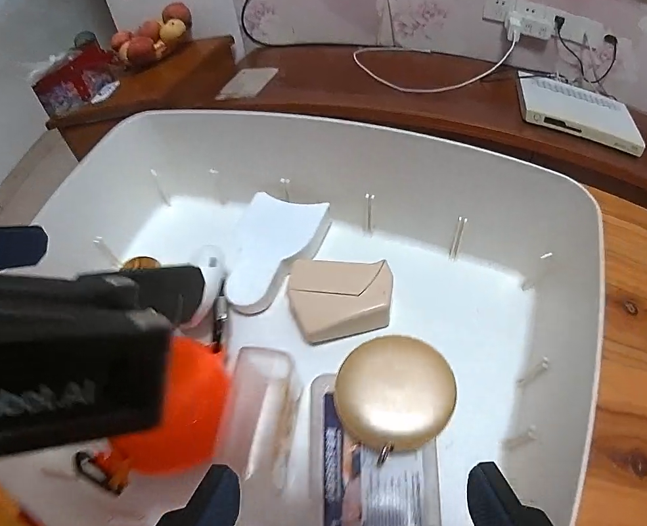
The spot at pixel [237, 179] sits 28.5 centimeters from the camera.
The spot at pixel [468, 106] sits 88.7 centimeters from the camera.
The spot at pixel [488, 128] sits 82.8 centimeters from the camera.
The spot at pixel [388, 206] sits 25.1 centimeters from the camera.
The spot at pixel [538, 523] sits 6.8 centimeters from the camera.
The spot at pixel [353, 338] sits 23.0 centimeters from the camera.
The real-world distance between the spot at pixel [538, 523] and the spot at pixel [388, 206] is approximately 20.5 centimeters.
